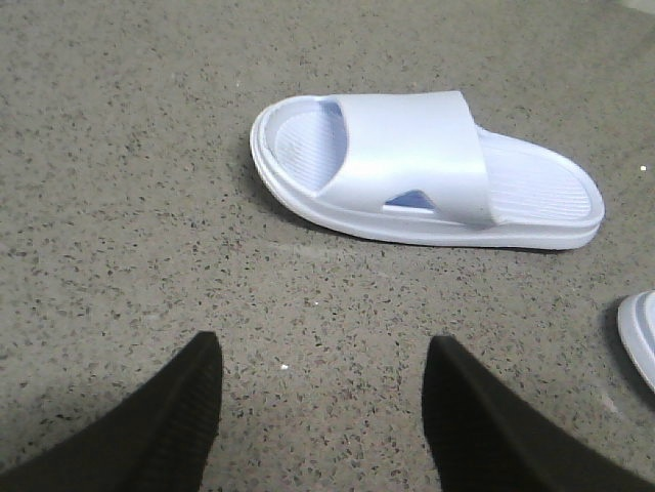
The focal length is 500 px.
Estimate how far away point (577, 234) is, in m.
0.326
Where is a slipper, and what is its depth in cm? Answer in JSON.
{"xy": [372, 166], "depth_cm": 25.9}
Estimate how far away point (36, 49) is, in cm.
29.3
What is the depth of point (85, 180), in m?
0.255
